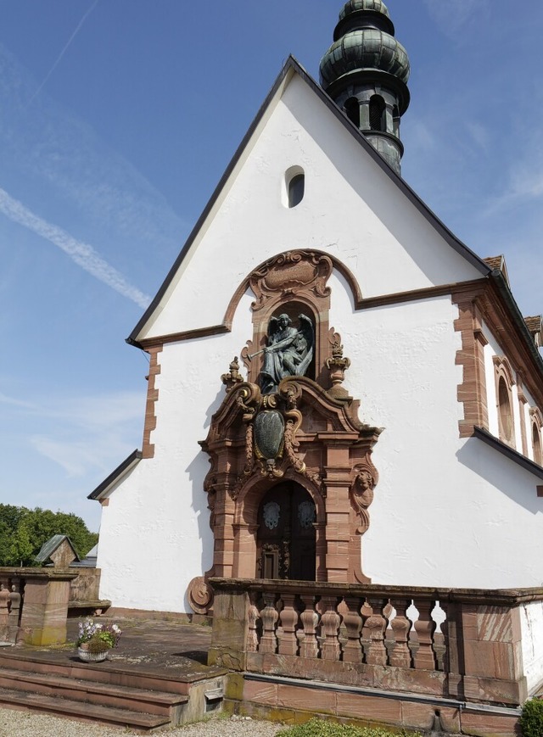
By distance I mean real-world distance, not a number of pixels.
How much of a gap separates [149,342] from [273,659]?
963 cm

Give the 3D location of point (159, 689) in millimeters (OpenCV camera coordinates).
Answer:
(-1195, 3445, 7457)

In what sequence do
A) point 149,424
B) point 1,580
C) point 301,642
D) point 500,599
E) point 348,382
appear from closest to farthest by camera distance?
point 500,599, point 301,642, point 1,580, point 348,382, point 149,424

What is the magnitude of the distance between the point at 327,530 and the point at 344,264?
515 cm

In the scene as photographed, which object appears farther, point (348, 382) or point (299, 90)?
point (299, 90)

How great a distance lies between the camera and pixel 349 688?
6902 millimetres

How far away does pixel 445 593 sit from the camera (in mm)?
6629

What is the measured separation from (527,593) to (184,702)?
11.9 feet

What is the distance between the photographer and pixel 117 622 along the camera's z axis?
13180mm

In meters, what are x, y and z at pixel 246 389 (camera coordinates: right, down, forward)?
(-0.48, 0.40, 13.21)

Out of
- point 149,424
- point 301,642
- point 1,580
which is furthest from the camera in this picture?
point 149,424

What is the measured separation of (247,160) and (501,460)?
888 centimetres

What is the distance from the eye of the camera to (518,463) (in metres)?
10.8

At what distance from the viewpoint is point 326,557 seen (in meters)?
11.8

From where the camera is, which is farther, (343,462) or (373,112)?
(373,112)

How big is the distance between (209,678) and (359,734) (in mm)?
1933

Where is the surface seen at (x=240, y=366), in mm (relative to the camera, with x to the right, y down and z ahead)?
(-640, -35, 14383)

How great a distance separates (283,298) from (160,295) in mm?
3289

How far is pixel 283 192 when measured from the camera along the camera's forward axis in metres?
15.1

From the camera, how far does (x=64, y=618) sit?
10.3 metres

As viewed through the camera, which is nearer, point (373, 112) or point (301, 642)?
point (301, 642)

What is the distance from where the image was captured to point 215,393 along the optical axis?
571 inches

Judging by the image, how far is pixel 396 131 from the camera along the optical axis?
1983cm
